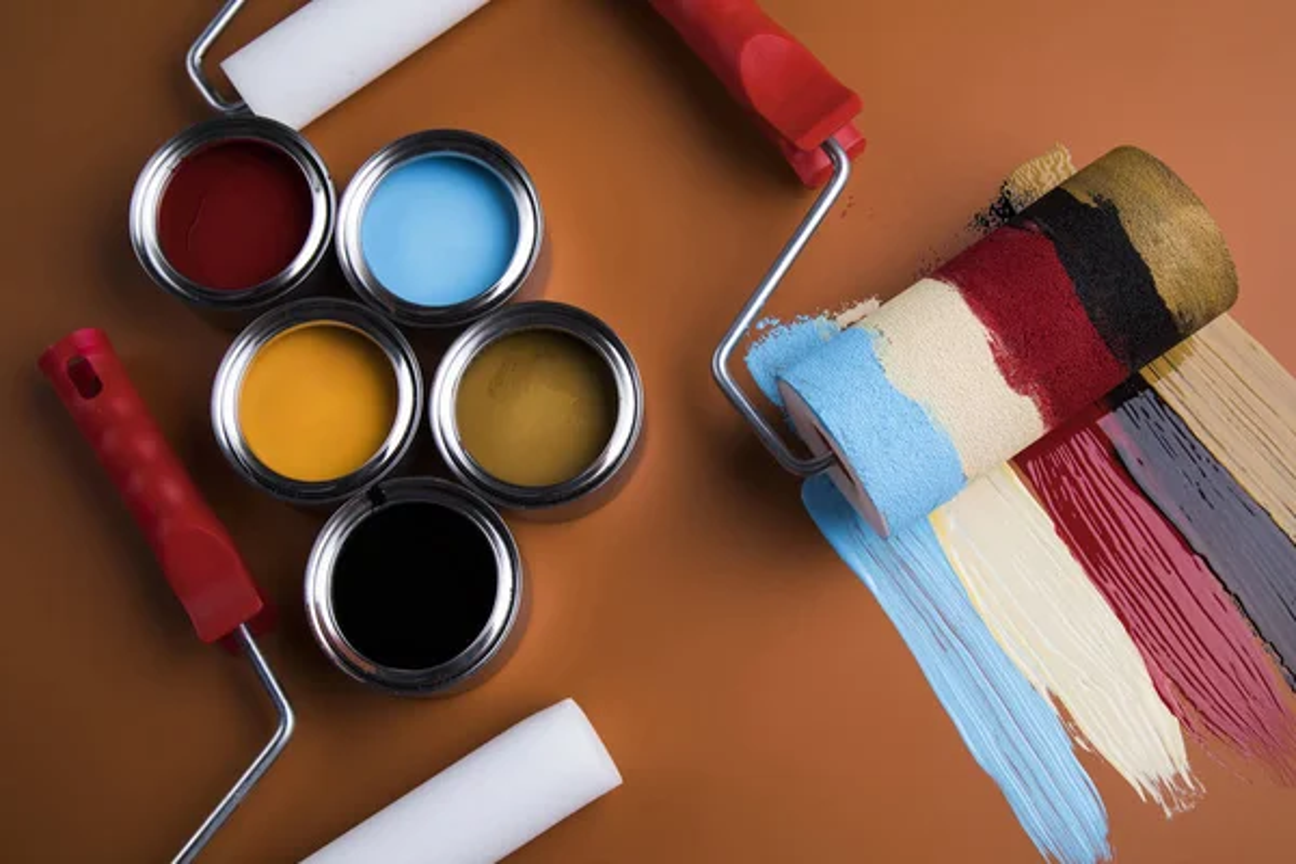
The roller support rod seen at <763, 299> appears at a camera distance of 667 mm.
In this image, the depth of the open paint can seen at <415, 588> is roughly 650 mm.
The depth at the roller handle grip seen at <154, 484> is 658 mm.
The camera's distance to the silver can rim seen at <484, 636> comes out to 638 mm.
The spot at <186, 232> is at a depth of 675 mm.
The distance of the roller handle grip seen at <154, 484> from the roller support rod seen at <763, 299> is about 215 mm.
